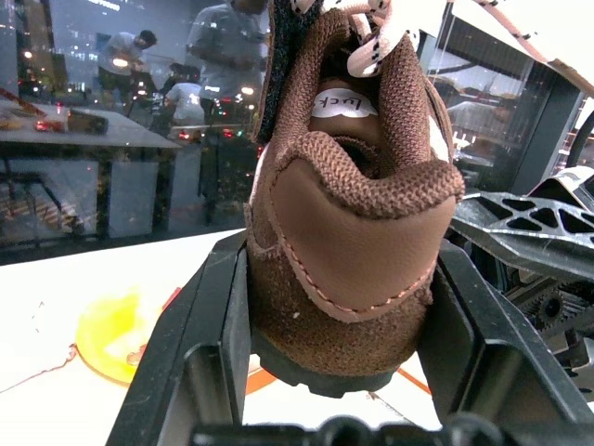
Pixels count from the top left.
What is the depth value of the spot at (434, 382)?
The spot at (434, 382) is at a depth of 3.0 in.
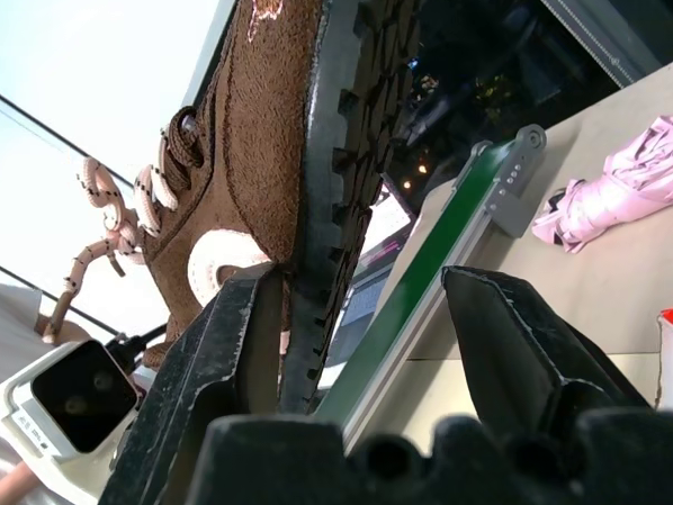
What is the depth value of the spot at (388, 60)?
The spot at (388, 60) is at a depth of 4.1 in.
